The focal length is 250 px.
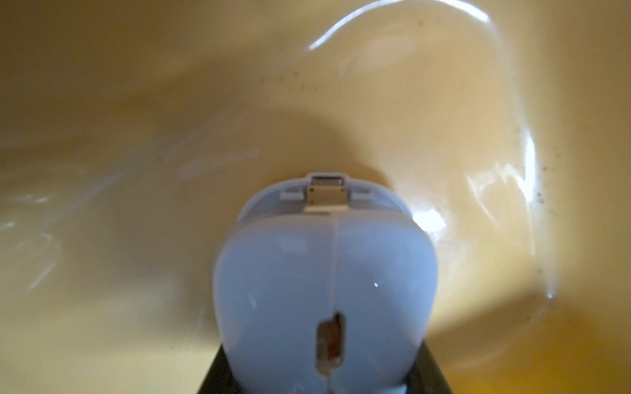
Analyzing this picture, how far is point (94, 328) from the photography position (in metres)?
0.087

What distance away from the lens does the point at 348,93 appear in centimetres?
6.3

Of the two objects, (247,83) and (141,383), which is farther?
(141,383)

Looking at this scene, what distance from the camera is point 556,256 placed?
0.077 m

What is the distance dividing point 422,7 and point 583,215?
0.070m

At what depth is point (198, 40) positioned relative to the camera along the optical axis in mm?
59

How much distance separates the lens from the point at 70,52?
5.9cm

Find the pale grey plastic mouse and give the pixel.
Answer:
(325, 280)

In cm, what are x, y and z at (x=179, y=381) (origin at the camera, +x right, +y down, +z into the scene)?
(-5.4, 6.8, 9.7)

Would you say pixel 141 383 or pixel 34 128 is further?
pixel 141 383

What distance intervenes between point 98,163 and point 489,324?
0.440 feet

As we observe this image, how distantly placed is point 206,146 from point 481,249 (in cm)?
8.8

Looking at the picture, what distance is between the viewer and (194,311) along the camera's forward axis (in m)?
0.085

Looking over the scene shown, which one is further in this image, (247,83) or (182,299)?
(182,299)

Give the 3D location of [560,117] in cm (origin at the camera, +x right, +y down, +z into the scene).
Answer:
(6.2, -1.9, 6.3)

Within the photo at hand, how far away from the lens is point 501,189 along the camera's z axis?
0.237ft

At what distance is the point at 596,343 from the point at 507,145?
6.6cm

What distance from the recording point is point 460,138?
0.220 feet
